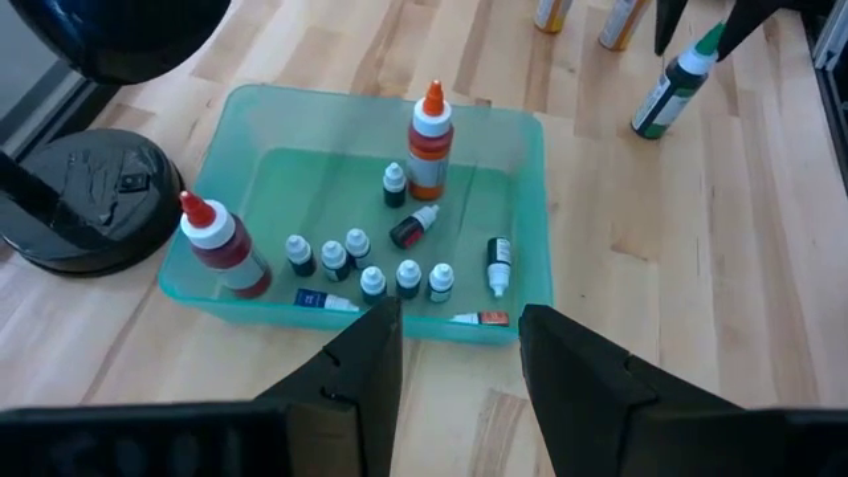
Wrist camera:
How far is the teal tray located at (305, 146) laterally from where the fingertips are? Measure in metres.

left by 0.13 m

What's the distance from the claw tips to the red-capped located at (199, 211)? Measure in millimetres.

about 197 mm

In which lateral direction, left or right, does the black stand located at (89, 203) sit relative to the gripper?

left

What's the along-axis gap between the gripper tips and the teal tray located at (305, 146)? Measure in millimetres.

about 311 mm

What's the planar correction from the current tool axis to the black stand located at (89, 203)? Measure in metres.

left by 0.28 m, down by 0.03 m

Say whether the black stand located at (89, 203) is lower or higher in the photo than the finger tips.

higher

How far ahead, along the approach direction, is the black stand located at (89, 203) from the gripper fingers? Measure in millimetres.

about 226 mm

